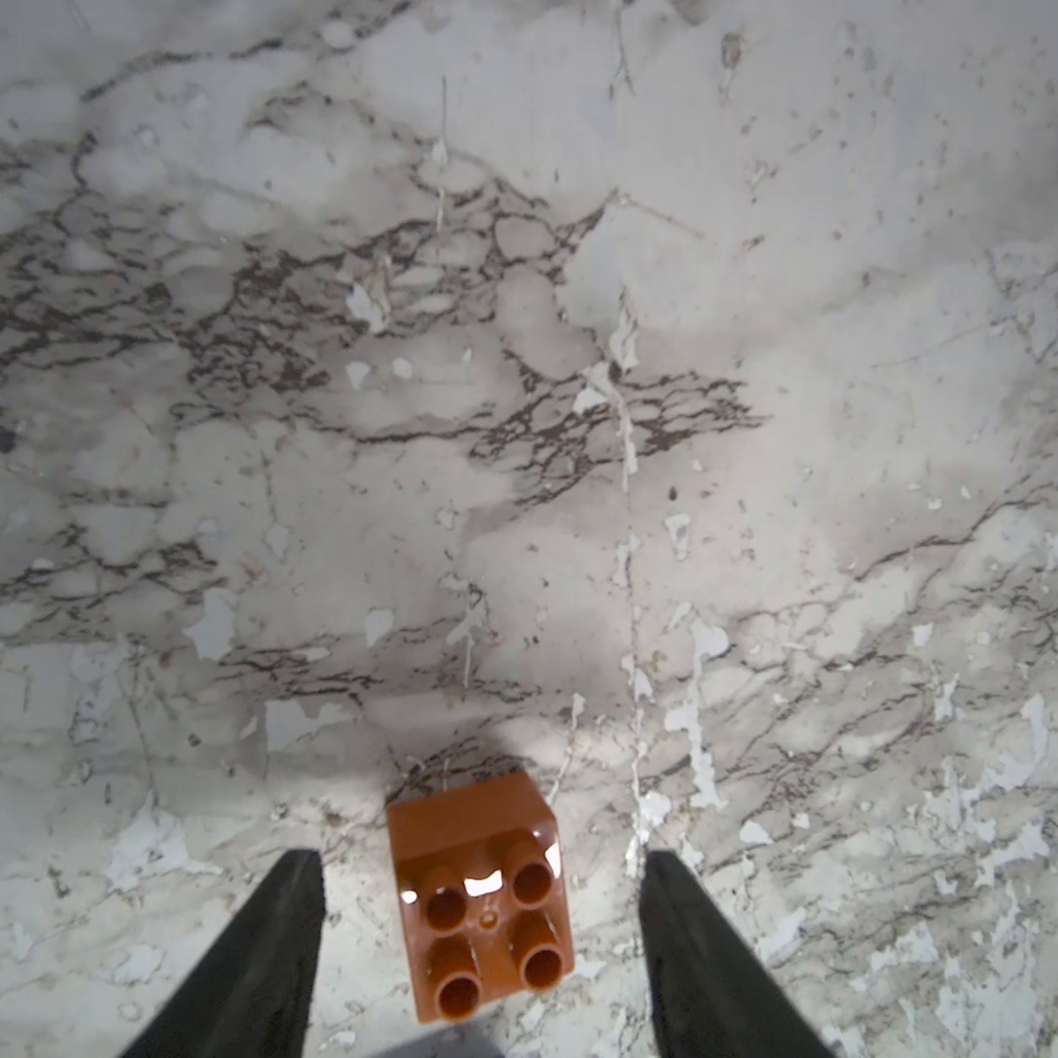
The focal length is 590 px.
Prompt: I'm curious how wide the square orange studded plastic brick is.
Options: 0.029 m | 0.057 m
Response: 0.029 m

